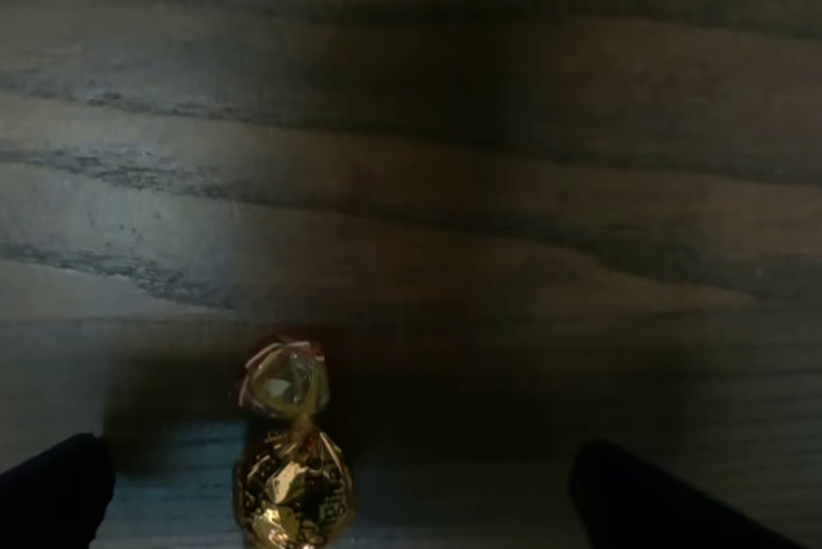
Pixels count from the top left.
Gripper-to-gold-wrapped candy seen at (292, 483) alignment offset, please. Answer in centimetres.
Slide 1.0 centimeters to the left and 0.1 centimeters down.

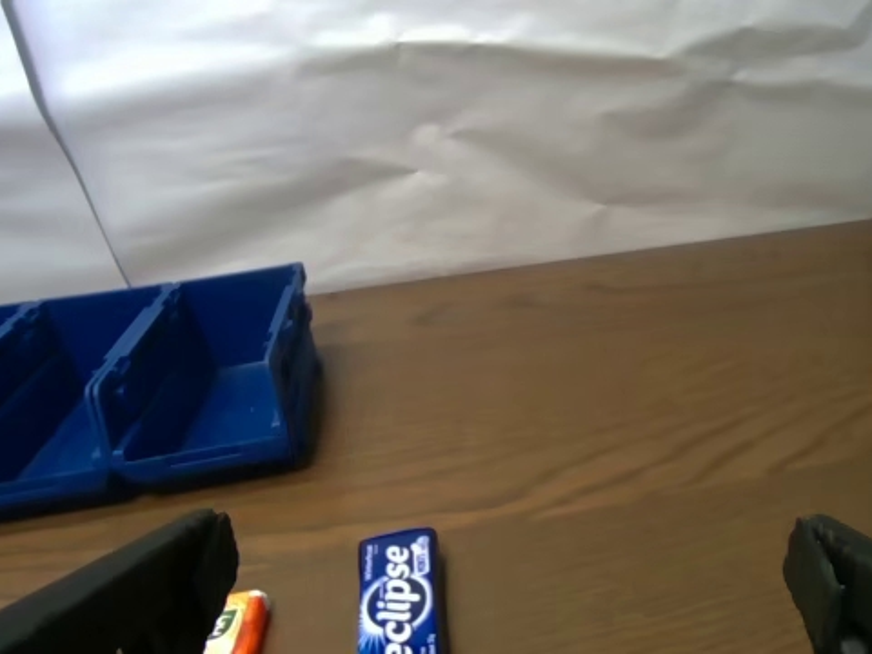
Gripper-to-blue pack seen at (398, 591) alignment offset, please. Answer in centimetres.
Slide 5.5 centimeters to the left and 15.6 centimeters down.

